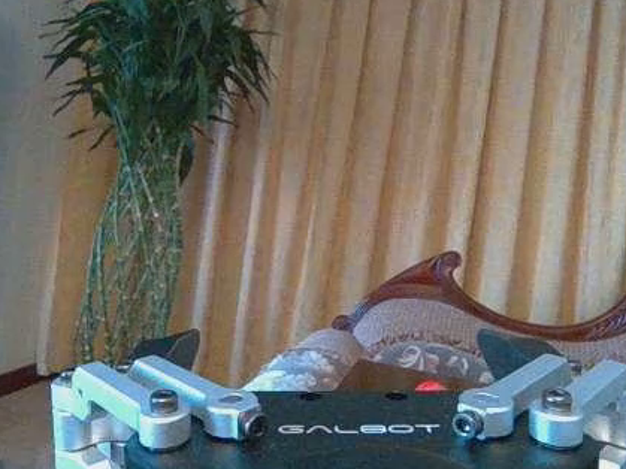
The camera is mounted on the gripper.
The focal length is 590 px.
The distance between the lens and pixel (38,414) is 2.37 m.
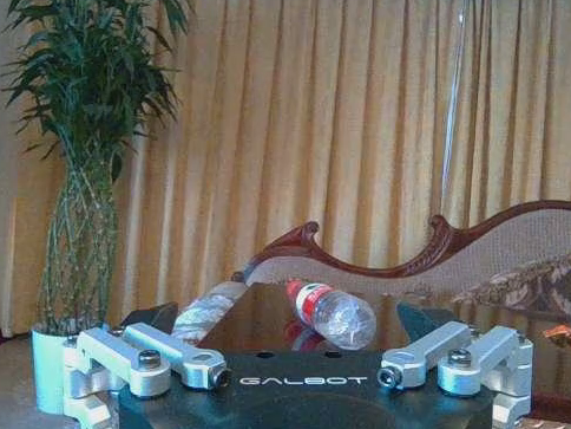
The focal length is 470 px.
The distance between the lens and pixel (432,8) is 2.57 m.
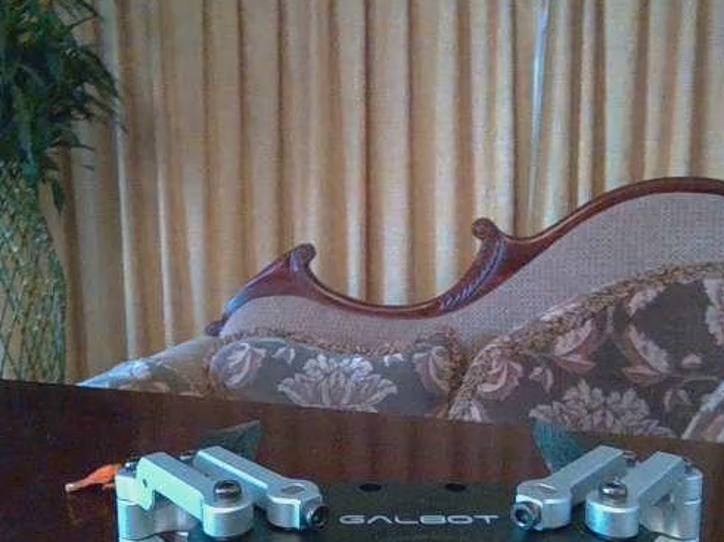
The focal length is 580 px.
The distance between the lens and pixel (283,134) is 2.36 m.
